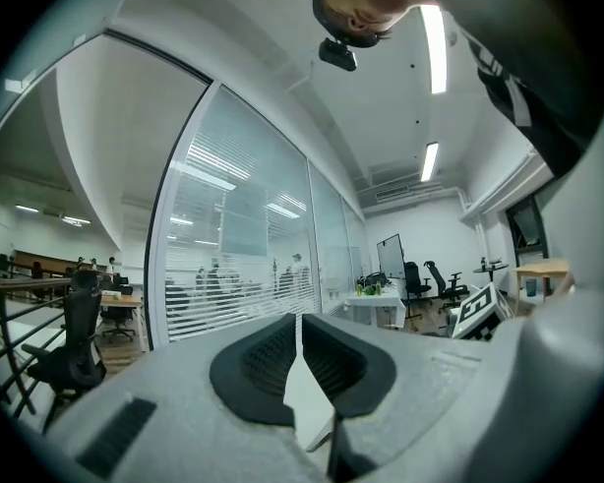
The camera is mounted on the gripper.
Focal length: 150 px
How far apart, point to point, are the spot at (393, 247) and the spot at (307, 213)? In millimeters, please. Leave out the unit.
2448

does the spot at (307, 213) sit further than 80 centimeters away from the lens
Yes

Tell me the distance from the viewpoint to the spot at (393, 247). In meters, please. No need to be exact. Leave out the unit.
2.82

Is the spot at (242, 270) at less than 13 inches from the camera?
No

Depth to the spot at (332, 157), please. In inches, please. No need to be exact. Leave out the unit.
90

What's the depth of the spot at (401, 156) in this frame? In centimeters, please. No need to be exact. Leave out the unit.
254

